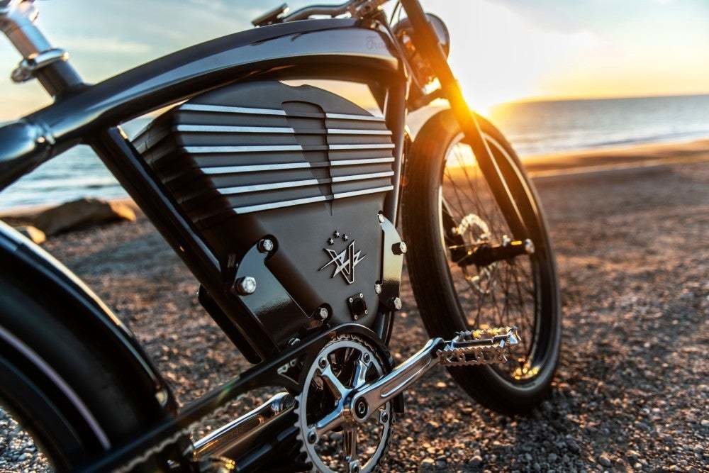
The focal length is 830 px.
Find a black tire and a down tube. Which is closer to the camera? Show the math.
Black tire: at (444, 271), depth ≈ 149.3 cm
Down tube: at (178, 235), depth ≈ 119.5 cm
Comparison: 119.5 < 149.3
Closer: down tube
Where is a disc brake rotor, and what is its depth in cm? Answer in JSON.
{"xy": [472, 240], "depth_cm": 172.9}
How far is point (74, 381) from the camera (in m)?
1.060
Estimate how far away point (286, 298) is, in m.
1.252
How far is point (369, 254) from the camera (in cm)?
137.4
